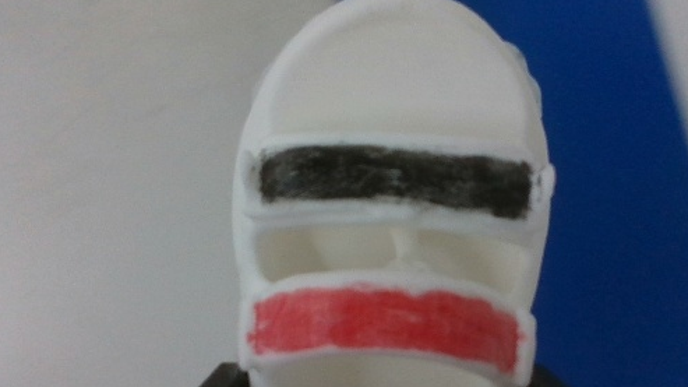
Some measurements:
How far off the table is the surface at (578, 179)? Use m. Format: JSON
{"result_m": 0.000}

